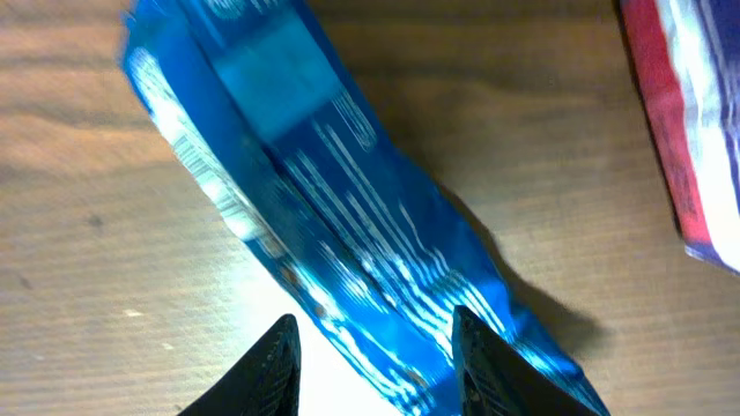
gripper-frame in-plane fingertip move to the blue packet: Left 7 mm; up 27 mm
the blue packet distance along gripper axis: 19 mm
